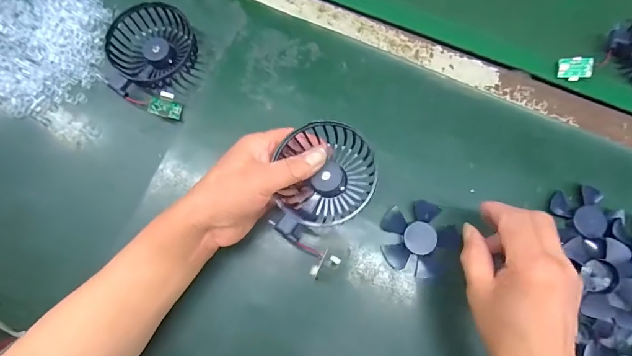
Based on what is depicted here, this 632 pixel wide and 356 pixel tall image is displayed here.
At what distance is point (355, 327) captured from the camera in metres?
0.333

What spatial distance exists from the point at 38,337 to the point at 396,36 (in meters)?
0.435

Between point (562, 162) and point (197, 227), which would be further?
point (562, 162)

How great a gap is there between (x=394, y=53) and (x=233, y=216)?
25.5 centimetres

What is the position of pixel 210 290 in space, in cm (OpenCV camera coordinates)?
(-10.1, 10.8, 33.6)

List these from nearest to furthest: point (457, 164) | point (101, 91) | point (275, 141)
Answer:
point (275, 141)
point (457, 164)
point (101, 91)

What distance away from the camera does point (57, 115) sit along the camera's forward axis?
0.375 meters

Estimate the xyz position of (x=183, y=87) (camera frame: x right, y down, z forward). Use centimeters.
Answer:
(-14.4, -9.8, 37.9)

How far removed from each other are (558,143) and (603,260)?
119 millimetres

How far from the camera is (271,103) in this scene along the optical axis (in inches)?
14.84

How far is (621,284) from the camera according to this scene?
0.319 meters

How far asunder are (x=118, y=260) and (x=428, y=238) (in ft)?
0.888

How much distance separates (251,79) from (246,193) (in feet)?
0.527

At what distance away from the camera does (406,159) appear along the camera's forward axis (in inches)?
14.49

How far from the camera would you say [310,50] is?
1.274ft

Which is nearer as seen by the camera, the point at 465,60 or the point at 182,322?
the point at 182,322

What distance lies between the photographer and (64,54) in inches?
14.69

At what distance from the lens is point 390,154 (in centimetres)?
37.0

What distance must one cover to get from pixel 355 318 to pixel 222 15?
14.00 inches

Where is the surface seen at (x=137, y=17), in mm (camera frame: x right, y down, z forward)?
(-190, -171, 373)

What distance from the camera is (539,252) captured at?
0.238m

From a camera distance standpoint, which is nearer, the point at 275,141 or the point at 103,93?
the point at 275,141

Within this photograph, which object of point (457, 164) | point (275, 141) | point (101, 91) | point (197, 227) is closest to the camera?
point (197, 227)
